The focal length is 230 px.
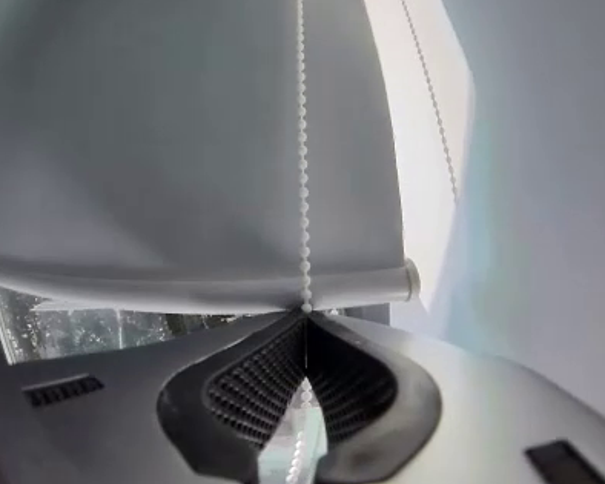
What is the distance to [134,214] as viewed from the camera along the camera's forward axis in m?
0.12

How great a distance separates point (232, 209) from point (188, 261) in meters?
0.04

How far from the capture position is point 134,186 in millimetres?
113

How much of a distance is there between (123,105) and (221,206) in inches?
3.63

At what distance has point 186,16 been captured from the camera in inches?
3.73

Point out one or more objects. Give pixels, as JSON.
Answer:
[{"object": "white beaded pull chain", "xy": [300, 77]}]

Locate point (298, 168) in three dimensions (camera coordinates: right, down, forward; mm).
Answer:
(-2, -37, 112)

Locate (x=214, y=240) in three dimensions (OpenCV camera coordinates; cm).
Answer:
(-4.5, 0.0, 11.7)

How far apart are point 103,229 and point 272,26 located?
158mm

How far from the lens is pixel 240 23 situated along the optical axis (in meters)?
0.10

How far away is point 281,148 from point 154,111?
0.08 m

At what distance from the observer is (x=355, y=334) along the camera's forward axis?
0.09m

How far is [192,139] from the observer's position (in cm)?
10.8

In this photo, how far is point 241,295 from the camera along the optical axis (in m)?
0.12

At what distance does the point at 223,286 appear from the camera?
0.393ft
